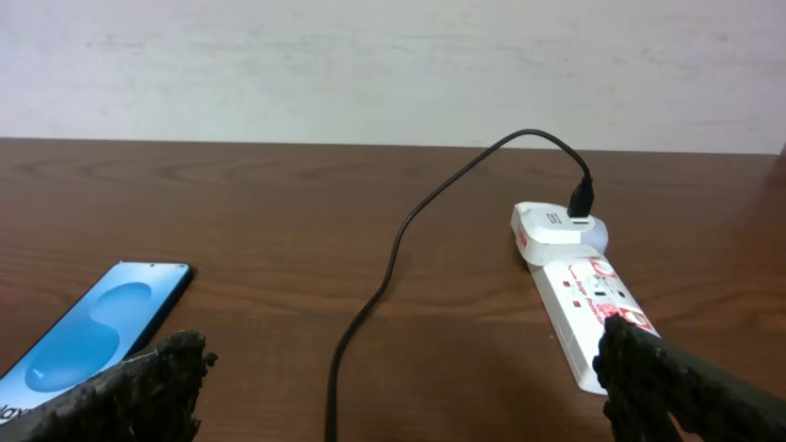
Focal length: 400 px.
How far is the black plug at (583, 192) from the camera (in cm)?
33.6
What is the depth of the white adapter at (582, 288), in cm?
33.8
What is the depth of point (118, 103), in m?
0.59
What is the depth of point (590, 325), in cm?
27.9
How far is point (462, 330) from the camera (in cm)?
30.6
